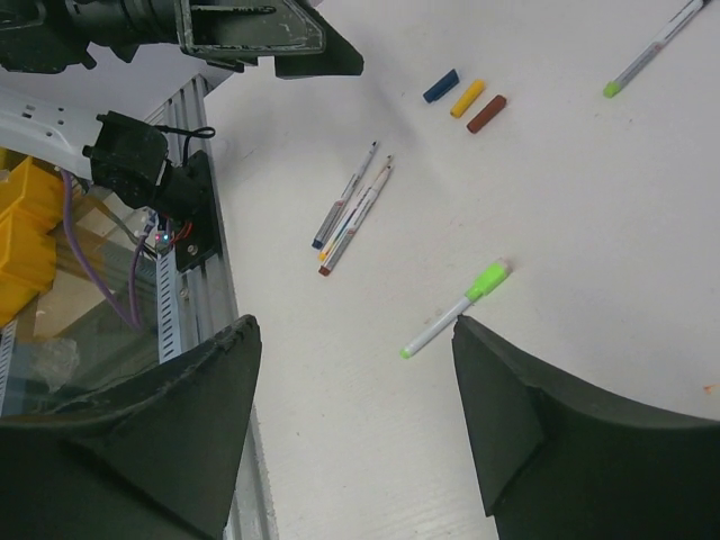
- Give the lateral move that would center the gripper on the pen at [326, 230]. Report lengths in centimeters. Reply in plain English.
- To line the gripper up with the pen at [326, 230], it needs to move 3.6cm left.
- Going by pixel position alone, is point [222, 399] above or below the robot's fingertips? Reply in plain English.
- In the photo, point [222, 399] is below the robot's fingertips.
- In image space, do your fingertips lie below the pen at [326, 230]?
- Yes.
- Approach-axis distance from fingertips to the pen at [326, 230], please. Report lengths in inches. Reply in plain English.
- To be level with the pen at [326, 230], the gripper must still advance 9.6in.
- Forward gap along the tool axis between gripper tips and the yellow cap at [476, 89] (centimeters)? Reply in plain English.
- Along the tool axis, the yellow cap at [476, 89] sits beyond the tool tip by 33.4cm.
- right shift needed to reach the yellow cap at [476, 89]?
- Yes.
